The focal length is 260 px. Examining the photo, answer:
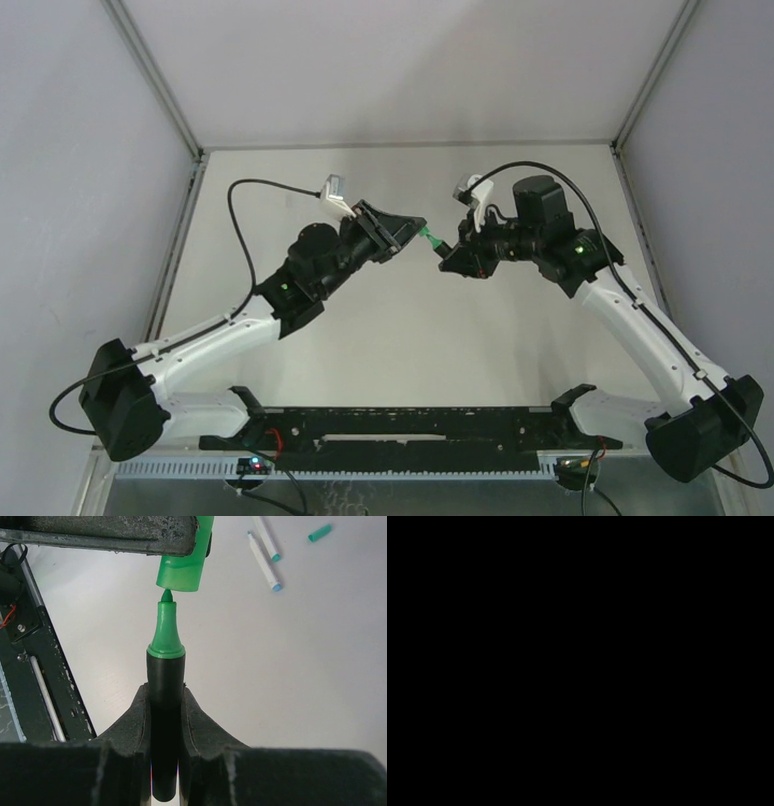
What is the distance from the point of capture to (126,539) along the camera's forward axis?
0.09m

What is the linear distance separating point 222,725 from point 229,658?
0.10m

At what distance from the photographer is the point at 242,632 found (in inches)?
15.73

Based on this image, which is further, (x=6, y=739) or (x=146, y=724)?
(x=6, y=739)

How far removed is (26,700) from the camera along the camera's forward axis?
1.411ft

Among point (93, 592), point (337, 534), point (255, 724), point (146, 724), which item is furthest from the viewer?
point (93, 592)

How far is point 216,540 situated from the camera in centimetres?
43.5

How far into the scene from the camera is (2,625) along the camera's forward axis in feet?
1.49

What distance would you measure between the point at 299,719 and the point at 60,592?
1.491ft

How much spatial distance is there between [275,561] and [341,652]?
165 mm

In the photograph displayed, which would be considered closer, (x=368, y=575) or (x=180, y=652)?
(x=180, y=652)

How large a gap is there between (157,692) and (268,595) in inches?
13.45

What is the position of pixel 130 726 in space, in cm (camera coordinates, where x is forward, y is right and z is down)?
(8.6, -2.1, 2.2)

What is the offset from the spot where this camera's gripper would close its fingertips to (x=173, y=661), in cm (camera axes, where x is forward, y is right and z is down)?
(-4.7, 0.7, -1.7)

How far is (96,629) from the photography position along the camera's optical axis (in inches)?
17.31

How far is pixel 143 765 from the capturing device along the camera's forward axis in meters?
0.06

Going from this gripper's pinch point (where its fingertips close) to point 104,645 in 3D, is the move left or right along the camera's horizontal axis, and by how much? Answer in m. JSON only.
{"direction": "left", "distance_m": 0.136}

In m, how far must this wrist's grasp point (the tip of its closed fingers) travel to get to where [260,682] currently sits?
0.26

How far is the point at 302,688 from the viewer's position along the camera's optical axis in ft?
1.22

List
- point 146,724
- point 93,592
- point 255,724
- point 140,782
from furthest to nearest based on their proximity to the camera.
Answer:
point 93,592 > point 255,724 > point 146,724 > point 140,782

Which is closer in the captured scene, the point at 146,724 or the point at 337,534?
the point at 146,724

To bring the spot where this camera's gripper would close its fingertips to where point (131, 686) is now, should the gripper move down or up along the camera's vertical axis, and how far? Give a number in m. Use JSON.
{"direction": "down", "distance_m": 0.024}

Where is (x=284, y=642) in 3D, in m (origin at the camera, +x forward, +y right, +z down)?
(0.387, 0.130, -0.026)

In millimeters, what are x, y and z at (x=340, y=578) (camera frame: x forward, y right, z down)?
(392, 210, -119)

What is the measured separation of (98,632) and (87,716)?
142mm

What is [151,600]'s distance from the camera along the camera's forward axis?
17.06 inches

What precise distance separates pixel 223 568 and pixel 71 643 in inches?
11.38
